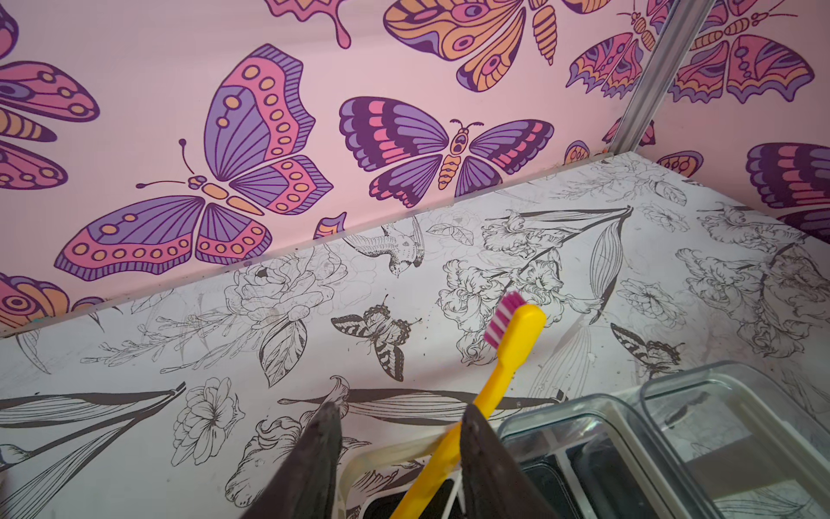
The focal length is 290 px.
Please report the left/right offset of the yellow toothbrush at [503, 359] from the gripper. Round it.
right by 4 cm

